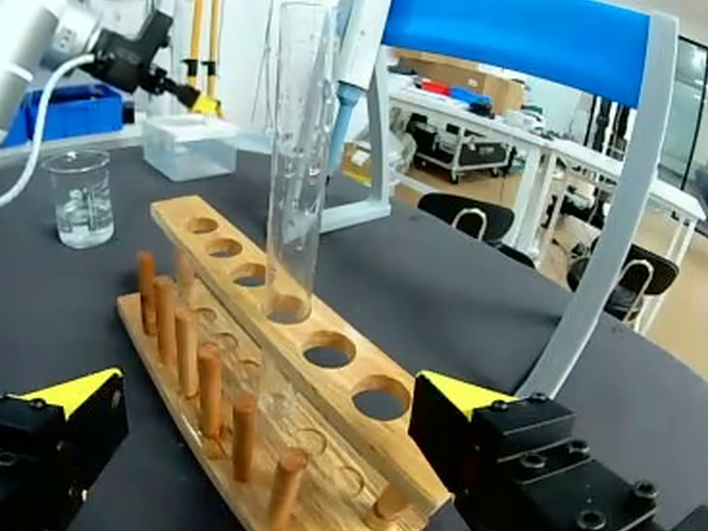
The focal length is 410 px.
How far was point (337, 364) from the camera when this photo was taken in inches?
10.74

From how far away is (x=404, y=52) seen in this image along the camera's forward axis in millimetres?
3084

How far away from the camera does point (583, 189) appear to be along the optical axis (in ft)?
9.562

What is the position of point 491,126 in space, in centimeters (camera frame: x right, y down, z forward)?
(65.3, -61.4, 171.4)

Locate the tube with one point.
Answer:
(297, 149)

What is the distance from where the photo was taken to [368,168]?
224.5 centimetres

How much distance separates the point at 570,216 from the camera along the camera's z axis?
310.5 centimetres

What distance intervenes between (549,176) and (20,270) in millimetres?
1850

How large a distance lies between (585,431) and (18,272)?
1.569 feet

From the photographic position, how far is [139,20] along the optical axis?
1279 millimetres

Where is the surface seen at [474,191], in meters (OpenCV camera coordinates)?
(0.999, -0.581, 3.192)

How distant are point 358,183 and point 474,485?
54.6cm

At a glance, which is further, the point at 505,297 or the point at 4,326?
the point at 505,297

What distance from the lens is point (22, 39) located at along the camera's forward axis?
22.2cm

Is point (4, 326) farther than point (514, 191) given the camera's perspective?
No

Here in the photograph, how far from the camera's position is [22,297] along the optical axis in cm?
24.5

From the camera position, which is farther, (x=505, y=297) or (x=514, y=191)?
(x=514, y=191)

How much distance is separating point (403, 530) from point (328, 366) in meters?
0.129
